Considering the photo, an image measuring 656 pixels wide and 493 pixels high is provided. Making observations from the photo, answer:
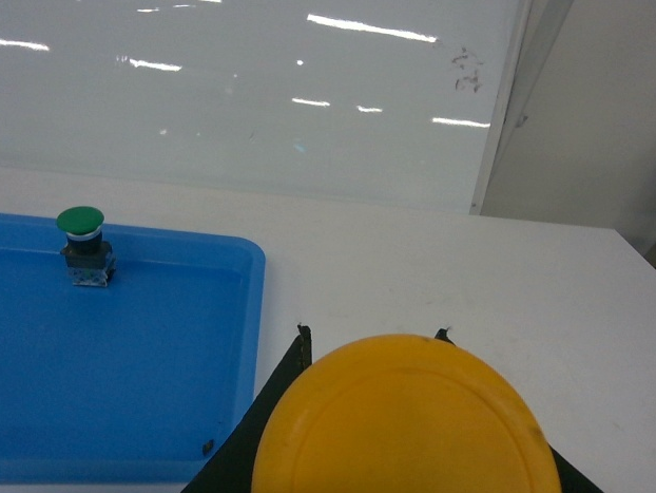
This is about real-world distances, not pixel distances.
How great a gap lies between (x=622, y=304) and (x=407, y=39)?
464 mm

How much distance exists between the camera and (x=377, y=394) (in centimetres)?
6.4

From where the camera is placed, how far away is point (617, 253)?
66.2cm

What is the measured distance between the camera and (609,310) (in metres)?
0.545

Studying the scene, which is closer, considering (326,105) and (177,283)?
(177,283)

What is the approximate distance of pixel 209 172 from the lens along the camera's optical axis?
0.617 meters

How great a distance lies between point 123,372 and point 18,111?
420 mm

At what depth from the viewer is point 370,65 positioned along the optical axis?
0.597 meters

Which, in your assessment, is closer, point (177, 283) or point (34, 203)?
point (177, 283)

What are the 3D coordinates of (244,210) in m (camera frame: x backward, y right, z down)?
(-0.578, -0.113, -0.048)

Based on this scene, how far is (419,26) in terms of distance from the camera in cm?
58.9

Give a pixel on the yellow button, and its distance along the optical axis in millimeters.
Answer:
(404, 424), 62 millimeters

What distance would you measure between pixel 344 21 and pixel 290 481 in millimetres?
612

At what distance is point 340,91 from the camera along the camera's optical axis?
60.2 centimetres

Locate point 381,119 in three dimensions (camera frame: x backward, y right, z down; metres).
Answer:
(-0.624, 0.078, -0.184)

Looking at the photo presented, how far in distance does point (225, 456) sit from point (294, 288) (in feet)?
1.331

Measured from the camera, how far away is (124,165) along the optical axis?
1.972ft

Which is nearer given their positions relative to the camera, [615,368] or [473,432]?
[473,432]
